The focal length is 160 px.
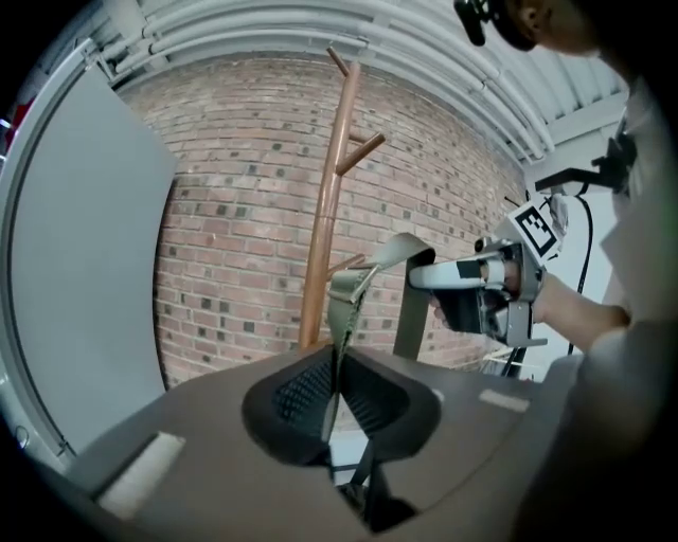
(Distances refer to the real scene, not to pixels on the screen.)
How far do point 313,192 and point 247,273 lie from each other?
0.383m

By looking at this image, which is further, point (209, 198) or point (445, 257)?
point (445, 257)

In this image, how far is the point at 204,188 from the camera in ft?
1.563

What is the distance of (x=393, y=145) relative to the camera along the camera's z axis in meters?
0.623

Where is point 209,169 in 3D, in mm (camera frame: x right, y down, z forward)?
(-518, -403, 475)

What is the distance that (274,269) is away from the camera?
0.541 meters

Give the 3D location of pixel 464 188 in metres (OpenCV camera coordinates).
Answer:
(0.729, -0.467, 0.719)

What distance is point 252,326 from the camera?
52.8 cm

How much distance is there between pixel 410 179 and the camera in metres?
0.641

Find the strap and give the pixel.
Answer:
[350, 290]

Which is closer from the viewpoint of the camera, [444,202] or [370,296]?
[370,296]

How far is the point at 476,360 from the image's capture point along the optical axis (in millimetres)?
775

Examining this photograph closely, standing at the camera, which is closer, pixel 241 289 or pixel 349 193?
pixel 241 289

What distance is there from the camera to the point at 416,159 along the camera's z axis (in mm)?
649

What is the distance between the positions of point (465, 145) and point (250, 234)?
1.397m

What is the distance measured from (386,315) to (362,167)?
0.625 meters

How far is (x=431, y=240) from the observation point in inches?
26.23

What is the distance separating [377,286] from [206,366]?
790mm
